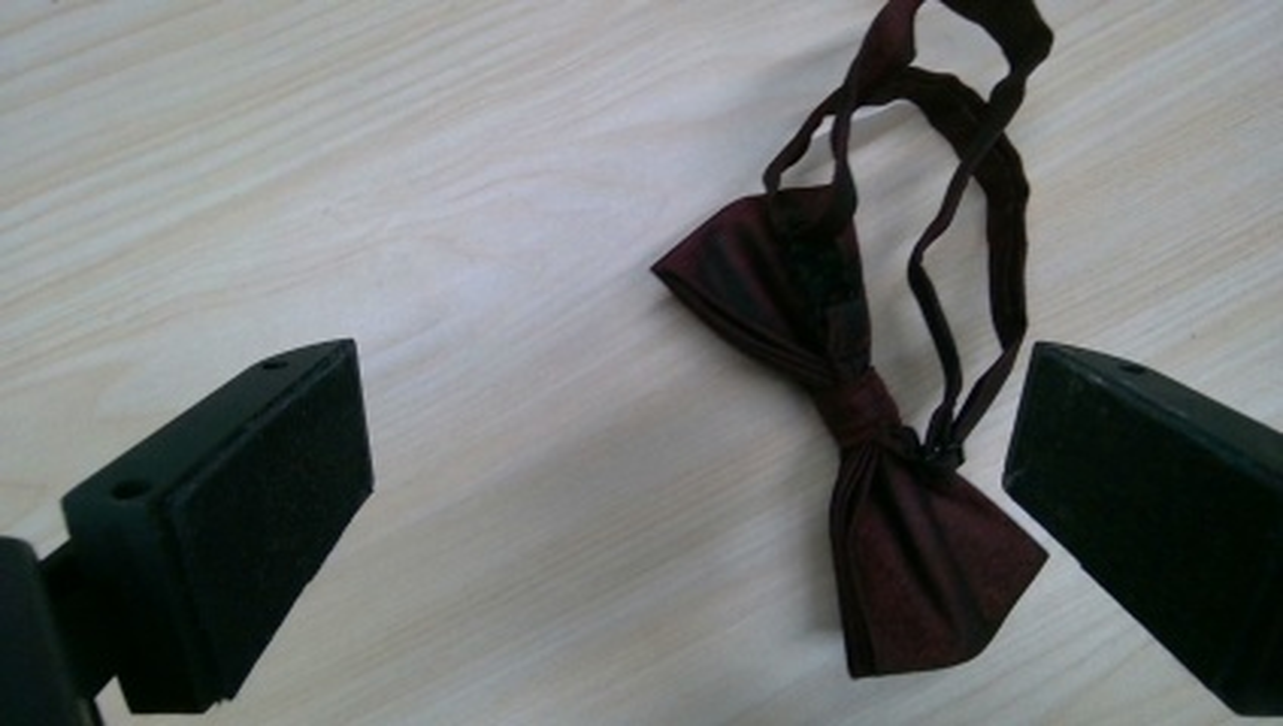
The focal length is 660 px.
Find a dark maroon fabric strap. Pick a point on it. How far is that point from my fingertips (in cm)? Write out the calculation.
Where the fingertips would meet: pixel (700, 375), depth ~ 11.2 cm
Dark maroon fabric strap: pixel (936, 561), depth ~ 15.0 cm
Forward = object depth - fingertip depth = 15.0 - 11.2 = 3.8 cm
Right of the fingertips ~ 5.8 cm
Down from the fingertips ~ 4.3 cm
Straight-line distance = sqrt(forward**2 + right**2 + down**2) = sqrt(3.8**2 + 5.8**2 + 4.3**2) = 8.2 cm
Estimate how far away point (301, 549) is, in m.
0.077
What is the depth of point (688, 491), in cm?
16.9
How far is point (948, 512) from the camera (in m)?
0.155
